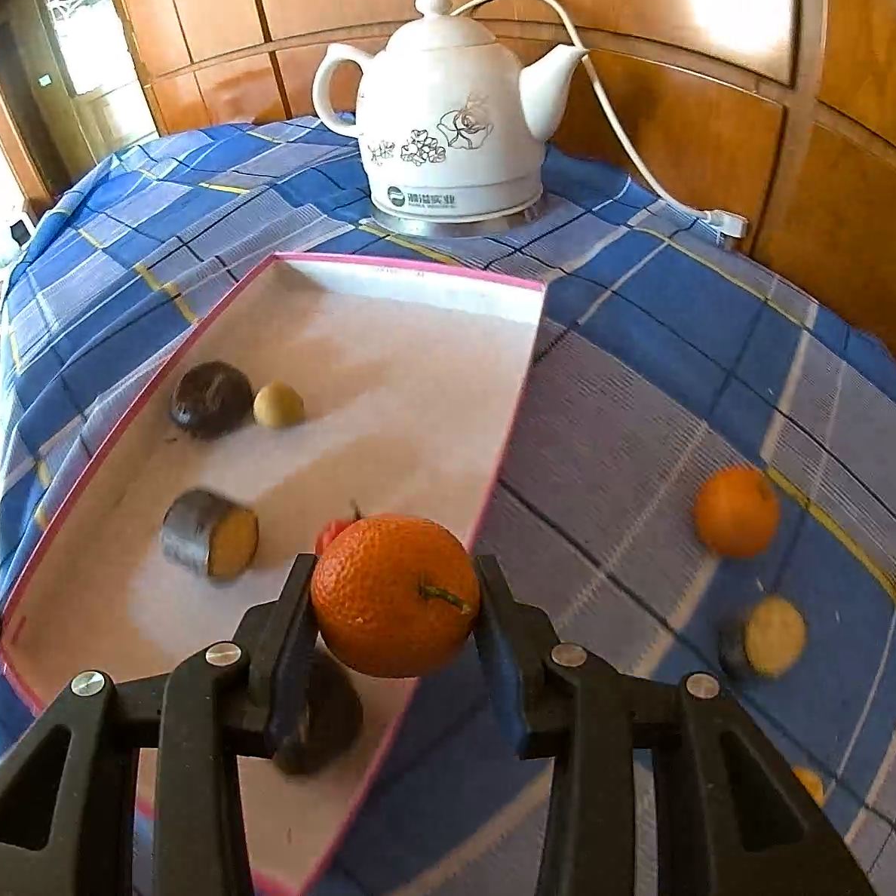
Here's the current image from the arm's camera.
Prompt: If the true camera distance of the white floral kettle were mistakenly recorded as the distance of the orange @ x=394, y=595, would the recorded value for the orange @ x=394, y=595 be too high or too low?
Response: Too high

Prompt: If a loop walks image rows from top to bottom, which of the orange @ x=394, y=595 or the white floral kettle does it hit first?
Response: The white floral kettle

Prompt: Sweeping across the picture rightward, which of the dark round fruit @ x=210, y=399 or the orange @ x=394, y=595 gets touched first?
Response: The dark round fruit

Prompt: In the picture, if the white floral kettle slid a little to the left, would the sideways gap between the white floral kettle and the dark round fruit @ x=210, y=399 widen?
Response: No

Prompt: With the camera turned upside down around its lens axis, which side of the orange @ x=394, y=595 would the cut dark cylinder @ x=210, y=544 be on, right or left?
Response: Right

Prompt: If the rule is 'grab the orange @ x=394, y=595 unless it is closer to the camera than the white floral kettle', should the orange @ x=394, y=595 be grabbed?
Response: No

